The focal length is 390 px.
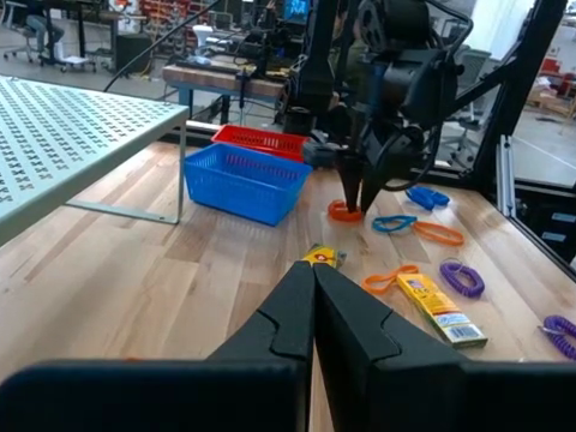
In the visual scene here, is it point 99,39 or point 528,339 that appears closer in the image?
point 528,339

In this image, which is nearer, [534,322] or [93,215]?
[534,322]

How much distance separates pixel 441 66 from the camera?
1.355 ft

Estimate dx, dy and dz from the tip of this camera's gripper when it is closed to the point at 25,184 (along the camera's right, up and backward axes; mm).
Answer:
(-169, 40, -124)

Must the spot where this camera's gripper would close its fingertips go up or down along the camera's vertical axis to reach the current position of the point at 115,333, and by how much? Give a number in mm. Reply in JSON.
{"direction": "down", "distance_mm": 85}

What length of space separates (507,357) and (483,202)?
0.497 metres

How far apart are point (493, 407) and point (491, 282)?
555 millimetres

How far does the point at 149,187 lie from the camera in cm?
62.1

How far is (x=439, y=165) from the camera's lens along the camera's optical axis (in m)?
0.917

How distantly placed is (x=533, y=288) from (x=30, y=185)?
57.9 centimetres

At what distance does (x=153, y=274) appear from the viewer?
0.426 m

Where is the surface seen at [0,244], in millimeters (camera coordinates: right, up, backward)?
(-152, -15, -199)

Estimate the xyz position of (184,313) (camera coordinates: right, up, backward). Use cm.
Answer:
(-10.3, -9.6, -37.9)

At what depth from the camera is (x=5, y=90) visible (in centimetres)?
42.2

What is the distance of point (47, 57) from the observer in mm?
3761

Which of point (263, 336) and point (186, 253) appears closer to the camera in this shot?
point (263, 336)

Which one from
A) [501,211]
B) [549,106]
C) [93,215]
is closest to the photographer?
[93,215]

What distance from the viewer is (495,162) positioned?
0.859 metres

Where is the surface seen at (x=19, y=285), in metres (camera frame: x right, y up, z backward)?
(-0.267, -0.069, -0.376)

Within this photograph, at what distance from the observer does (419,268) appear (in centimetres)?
53.2

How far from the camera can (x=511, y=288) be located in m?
0.519

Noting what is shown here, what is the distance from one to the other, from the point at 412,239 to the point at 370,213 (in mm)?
94

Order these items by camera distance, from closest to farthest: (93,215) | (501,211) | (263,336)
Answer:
(263,336) → (93,215) → (501,211)

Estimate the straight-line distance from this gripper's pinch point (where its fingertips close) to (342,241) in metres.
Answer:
0.461

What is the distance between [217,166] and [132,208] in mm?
179

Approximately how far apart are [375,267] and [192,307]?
0.246m

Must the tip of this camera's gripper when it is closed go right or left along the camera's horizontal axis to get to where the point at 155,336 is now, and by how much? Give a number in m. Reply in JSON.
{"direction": "left", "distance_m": 0.127}
